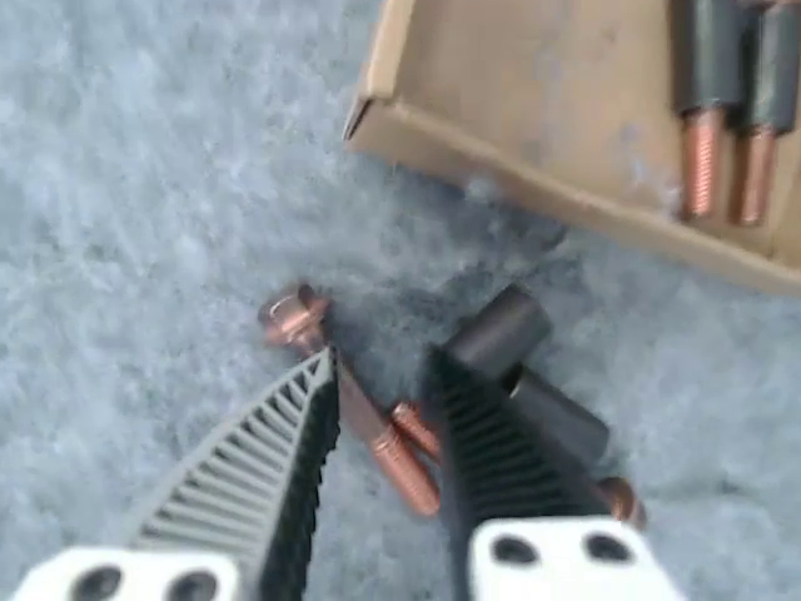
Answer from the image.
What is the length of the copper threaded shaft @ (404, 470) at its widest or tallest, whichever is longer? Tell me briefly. 2.6 cm or so.
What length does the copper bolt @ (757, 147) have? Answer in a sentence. My estimate is 2.7 cm.
